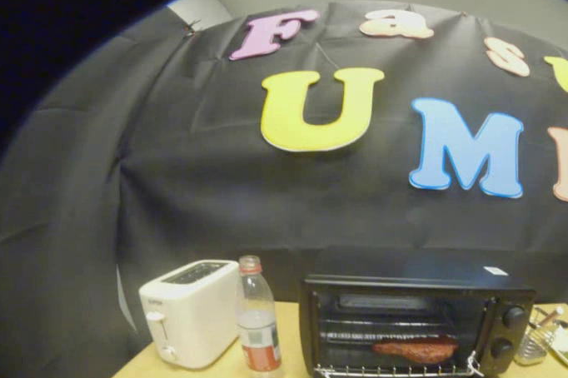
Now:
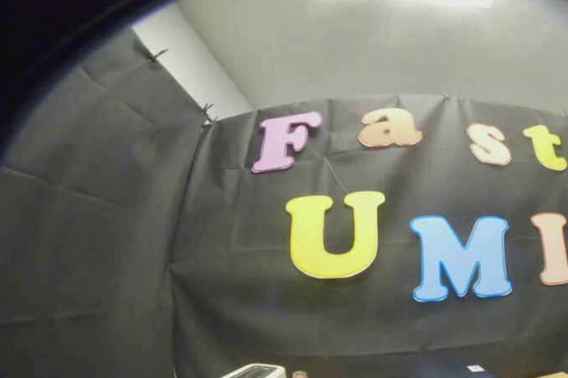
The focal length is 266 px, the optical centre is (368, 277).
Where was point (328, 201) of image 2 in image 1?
[315, 75]
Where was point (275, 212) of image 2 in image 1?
[249, 91]
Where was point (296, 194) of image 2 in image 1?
[276, 72]
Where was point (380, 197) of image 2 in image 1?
[378, 74]
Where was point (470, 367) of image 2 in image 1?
[484, 268]
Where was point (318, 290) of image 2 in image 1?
[291, 169]
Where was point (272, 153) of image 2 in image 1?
[256, 42]
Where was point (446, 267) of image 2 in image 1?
[451, 153]
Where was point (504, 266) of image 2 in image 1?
[516, 167]
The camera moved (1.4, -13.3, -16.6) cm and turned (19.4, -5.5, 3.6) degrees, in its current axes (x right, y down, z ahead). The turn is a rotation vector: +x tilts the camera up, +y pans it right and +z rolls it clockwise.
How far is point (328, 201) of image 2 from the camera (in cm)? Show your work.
Match in image 1: (315, 75)
Lens distortion: too large to triangulate
Depth ≈ 93.5 cm
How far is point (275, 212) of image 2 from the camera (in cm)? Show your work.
Match in image 1: (249, 91)
Lens distortion: too large to triangulate
Depth ≈ 94.1 cm
